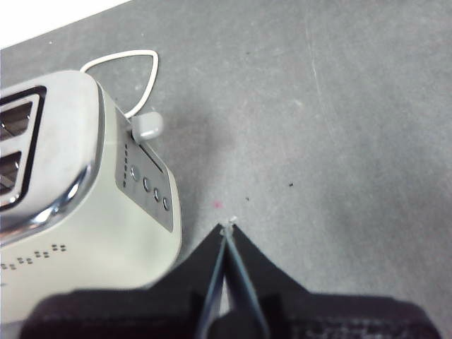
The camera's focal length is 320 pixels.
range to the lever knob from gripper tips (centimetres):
17.5
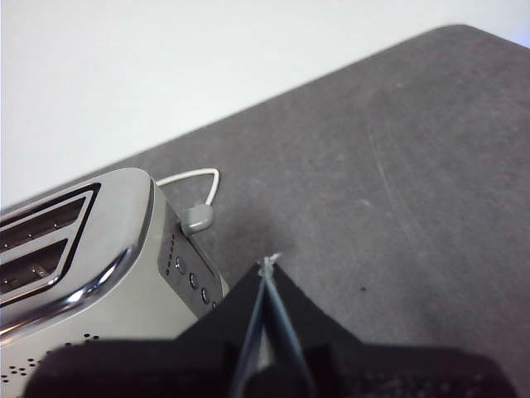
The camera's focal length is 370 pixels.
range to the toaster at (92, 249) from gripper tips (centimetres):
16.3
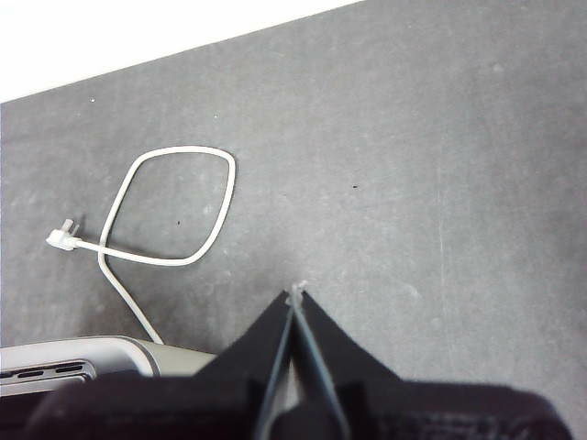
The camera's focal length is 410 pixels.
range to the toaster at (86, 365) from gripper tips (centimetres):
21.4
